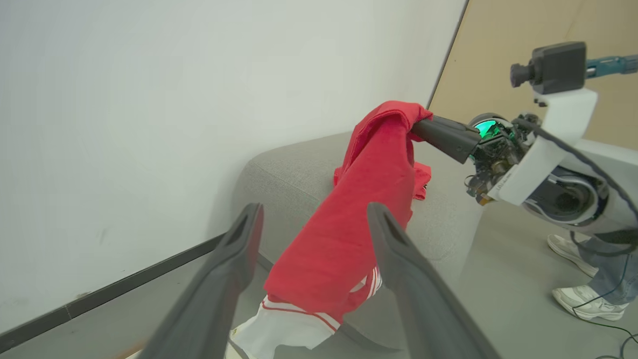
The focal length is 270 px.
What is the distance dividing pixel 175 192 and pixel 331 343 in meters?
0.497

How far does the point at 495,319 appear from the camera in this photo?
0.743 m

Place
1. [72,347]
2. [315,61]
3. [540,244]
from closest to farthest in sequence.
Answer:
1. [72,347]
2. [315,61]
3. [540,244]

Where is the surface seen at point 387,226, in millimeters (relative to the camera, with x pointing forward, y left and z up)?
(94, -24, -17)

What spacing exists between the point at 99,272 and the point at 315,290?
1.840 feet

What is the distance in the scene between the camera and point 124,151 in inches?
19.03

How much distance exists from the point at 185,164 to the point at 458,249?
60.5 centimetres

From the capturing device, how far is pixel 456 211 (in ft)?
1.901

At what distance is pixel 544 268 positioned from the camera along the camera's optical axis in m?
0.991

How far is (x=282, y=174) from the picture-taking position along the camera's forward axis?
1.999 feet

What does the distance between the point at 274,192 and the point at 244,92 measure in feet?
0.832

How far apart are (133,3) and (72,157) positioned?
0.890ft

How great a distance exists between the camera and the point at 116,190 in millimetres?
503

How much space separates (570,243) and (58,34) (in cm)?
169.3

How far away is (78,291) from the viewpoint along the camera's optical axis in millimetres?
528

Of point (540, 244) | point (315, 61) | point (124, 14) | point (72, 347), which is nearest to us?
point (124, 14)

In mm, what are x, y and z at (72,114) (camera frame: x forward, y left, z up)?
(399, 389, 103)

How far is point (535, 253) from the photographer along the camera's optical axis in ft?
3.530

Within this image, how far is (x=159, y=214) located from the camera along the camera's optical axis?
59.9cm

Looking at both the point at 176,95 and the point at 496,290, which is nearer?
the point at 176,95

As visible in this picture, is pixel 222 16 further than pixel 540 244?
No

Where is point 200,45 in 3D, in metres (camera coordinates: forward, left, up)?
(0.503, 0.233, 0.263)

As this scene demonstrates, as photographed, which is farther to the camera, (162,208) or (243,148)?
(243,148)
